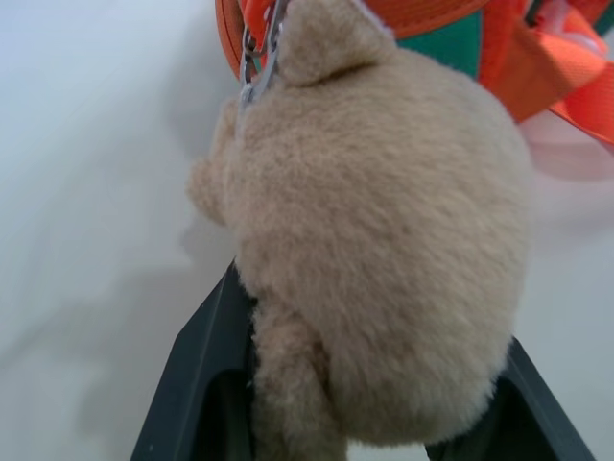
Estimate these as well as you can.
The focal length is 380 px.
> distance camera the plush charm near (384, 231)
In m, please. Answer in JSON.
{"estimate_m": 0.057}
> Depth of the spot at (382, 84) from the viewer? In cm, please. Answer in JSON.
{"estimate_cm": 6.2}
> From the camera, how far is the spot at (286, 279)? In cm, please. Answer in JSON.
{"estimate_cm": 6.2}
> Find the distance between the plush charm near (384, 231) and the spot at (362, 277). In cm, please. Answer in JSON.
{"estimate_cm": 0.7}
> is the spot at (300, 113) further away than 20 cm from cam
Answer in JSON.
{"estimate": false}
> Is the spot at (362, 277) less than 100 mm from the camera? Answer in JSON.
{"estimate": true}
